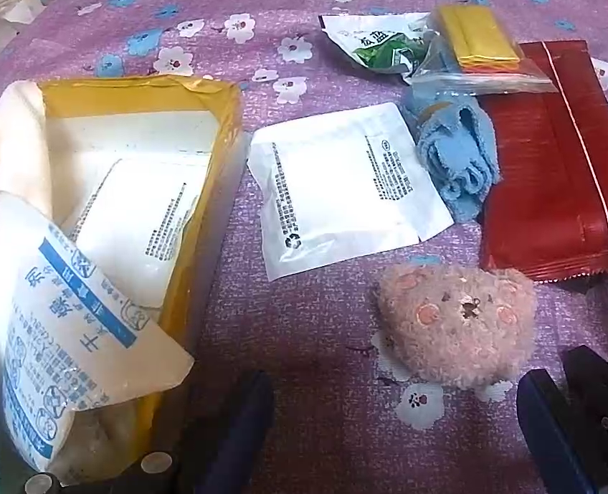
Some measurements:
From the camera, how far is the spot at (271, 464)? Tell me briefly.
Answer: The spot at (271, 464) has a depth from the camera of 134 millimetres.
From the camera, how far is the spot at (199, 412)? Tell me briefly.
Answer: The spot at (199, 412) has a depth from the camera of 144 millimetres.
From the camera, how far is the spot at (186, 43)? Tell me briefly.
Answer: The spot at (186, 43) has a depth from the camera of 236 millimetres.
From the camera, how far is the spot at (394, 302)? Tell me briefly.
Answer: The spot at (394, 302) has a depth from the camera of 132 millimetres.
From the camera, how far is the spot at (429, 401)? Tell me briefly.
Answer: The spot at (429, 401) has a depth from the camera of 144 millimetres.
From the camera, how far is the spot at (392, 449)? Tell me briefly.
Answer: The spot at (392, 449) has a depth from the camera of 135 millimetres.
